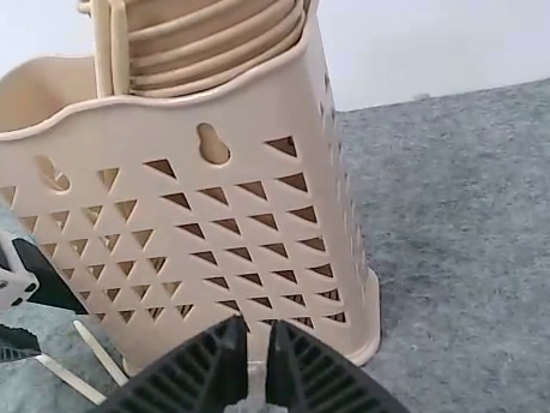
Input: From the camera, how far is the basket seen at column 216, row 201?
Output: 8.7 inches
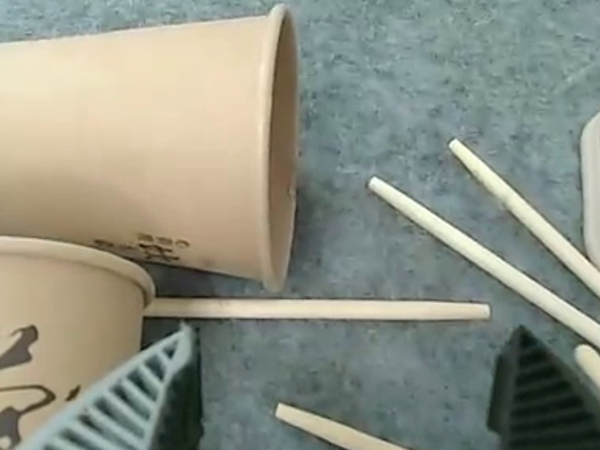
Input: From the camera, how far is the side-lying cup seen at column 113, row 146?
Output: 6.0 inches
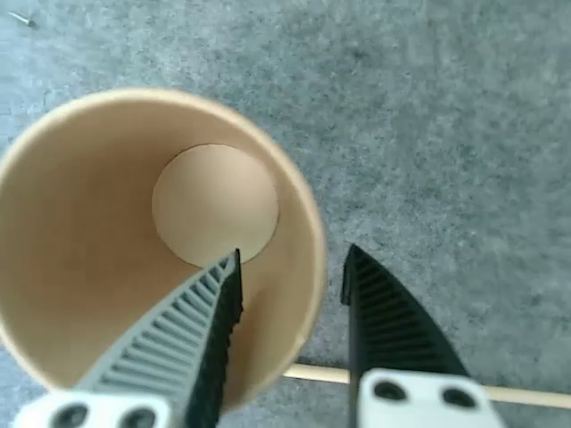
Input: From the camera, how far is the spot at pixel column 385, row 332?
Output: 3.8 inches
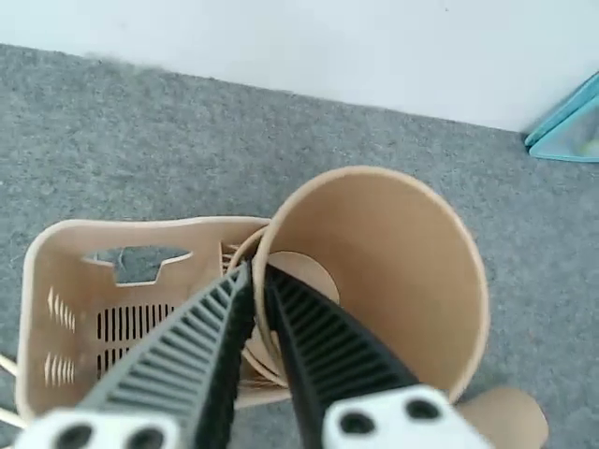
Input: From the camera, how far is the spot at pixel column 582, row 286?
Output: 16.8 inches
